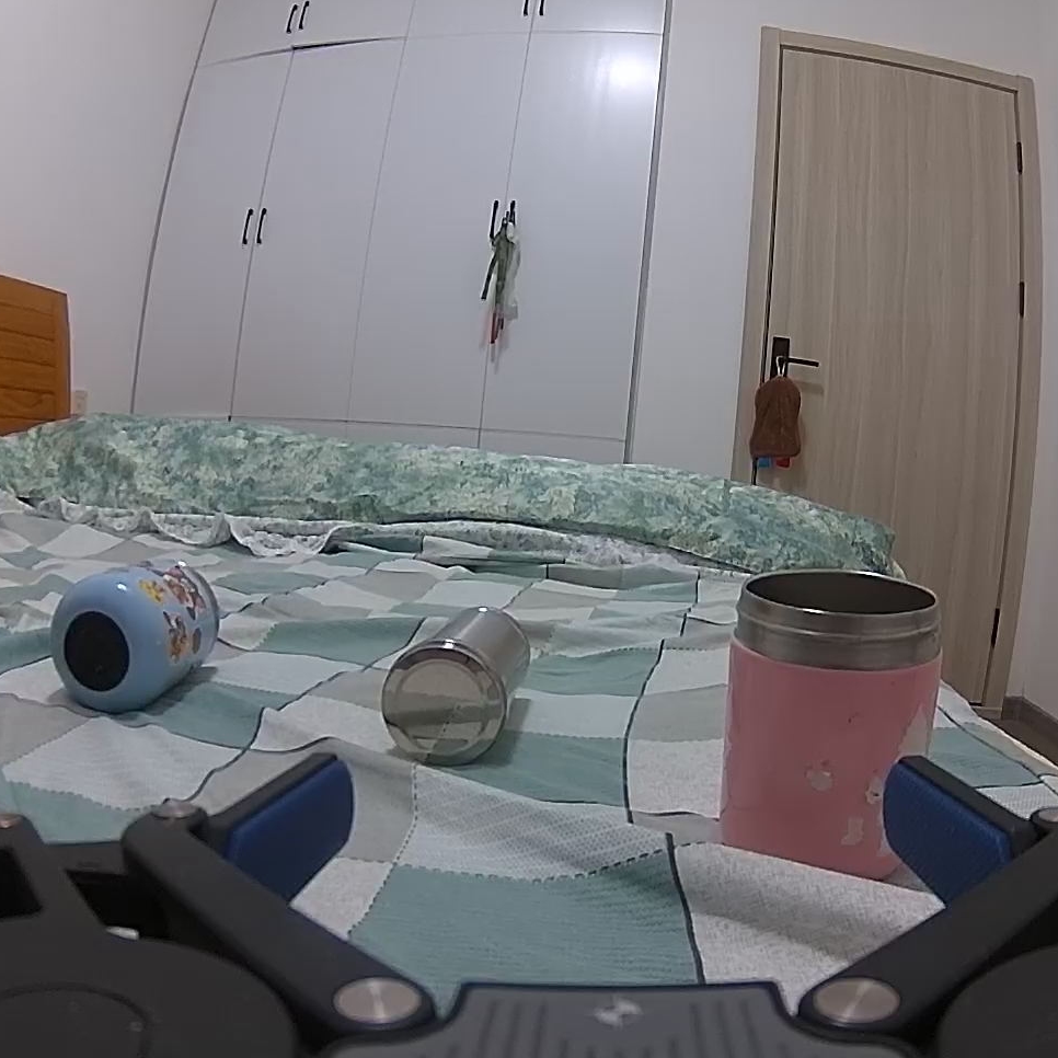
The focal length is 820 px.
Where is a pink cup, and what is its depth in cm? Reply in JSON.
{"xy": [828, 727], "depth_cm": 27.2}
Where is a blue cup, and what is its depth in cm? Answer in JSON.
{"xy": [135, 636], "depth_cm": 39.0}
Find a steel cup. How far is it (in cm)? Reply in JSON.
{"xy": [456, 683], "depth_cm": 39.4}
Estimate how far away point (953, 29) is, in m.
2.116
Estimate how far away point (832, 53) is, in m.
2.156
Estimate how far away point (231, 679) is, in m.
0.485
